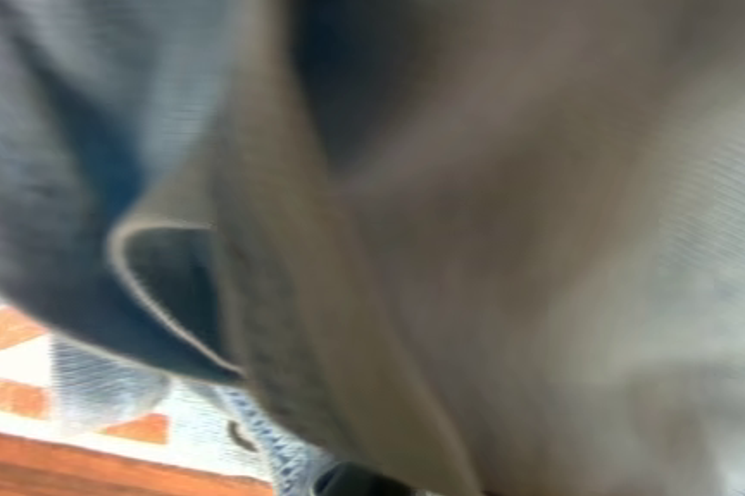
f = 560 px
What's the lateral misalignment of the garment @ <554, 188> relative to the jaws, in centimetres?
right: 1.4
